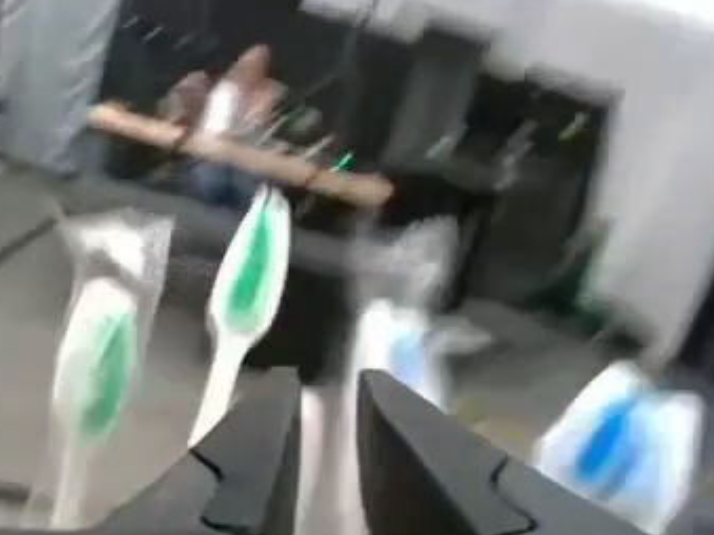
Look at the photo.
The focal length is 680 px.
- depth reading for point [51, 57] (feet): 14.4
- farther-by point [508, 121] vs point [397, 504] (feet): 11.0
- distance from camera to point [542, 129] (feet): 11.4
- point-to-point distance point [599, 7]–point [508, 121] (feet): 5.7
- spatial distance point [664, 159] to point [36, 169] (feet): 14.0
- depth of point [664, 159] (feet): 15.9
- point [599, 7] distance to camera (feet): 15.2
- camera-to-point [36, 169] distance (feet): 14.9
